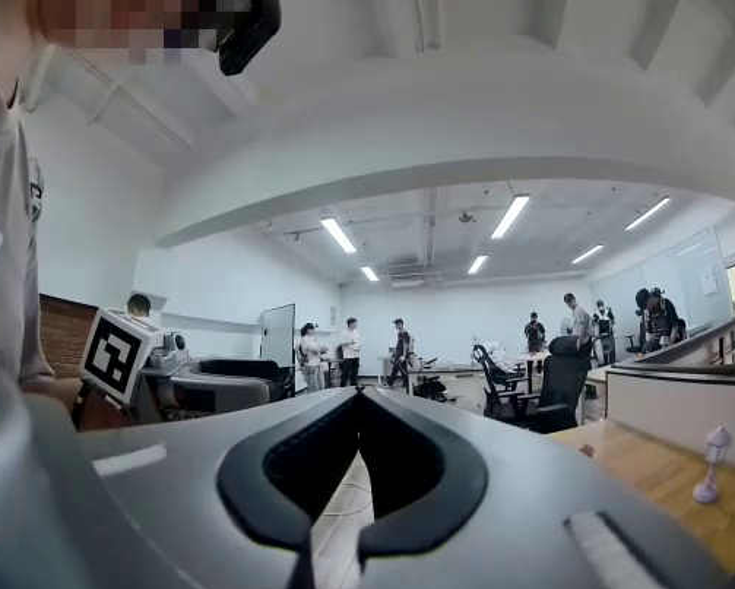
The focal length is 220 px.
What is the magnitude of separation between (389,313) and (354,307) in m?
1.04

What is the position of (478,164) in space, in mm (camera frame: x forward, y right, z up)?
(1069, 641, 739)

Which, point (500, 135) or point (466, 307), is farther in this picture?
point (466, 307)

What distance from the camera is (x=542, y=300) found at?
215.95 inches

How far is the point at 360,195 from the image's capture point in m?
1.36

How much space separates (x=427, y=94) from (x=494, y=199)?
3.37m

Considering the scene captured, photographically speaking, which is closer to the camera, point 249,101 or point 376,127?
point 376,127

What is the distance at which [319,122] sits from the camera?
4.372 feet

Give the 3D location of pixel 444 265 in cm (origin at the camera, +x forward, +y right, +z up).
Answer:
(586.2, 213.9, 79.9)

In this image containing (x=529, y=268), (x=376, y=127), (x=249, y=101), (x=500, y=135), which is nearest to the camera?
(x=500, y=135)

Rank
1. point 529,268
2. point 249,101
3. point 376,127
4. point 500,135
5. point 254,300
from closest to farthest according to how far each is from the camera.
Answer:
point 500,135 < point 376,127 < point 249,101 < point 254,300 < point 529,268

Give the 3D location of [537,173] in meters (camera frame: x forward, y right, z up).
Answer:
(1.074, 1.072, 0.750)

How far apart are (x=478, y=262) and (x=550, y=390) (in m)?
4.04

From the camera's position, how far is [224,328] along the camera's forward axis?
280.5cm

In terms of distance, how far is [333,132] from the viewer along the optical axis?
50.55 inches

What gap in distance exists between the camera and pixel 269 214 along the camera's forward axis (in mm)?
1506

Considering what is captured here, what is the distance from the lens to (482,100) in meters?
1.08

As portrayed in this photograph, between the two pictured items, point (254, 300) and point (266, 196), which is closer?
point (266, 196)

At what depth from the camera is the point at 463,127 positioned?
3.540ft

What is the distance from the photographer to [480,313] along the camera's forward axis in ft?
18.92

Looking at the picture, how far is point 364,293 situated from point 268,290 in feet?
10.14

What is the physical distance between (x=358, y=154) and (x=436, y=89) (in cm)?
79.5

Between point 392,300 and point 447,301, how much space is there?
1.56 m
